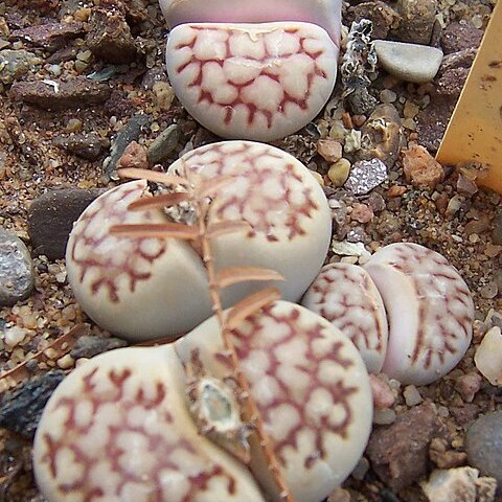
| camera-to-small pebble at [409, 60] distance (meters) | 0.151 |
| sensor-to-reddish brown rock at [61, 93] distance (meters) | 0.149 |
| the point at [58, 403] distance from viewpoint (meters) | 0.112 |
